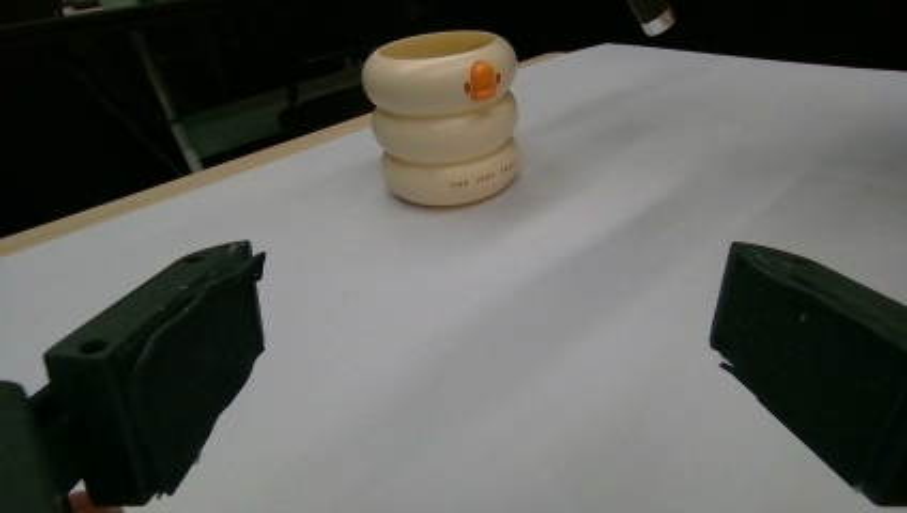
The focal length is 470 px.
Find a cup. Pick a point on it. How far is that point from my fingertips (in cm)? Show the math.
Where the fingertips would meet: at (495, 265), depth ≈ 11.2 cm
Cup: at (439, 75), depth ≈ 27.4 cm
Ahead = object depth − fingertip depth = 27.4 − 11.2 = 16.2 cm
Right of the fingertips ≈ -1.8 cm
Down from the fingertips ≈ -10.9 cm
Distance = √(ahead² + right² + down²) = √(16.2² + (-1.8)² + (-10.9)²) = 19.6 cm
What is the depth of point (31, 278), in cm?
30.7
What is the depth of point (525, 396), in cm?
19.6
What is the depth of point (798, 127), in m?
0.387
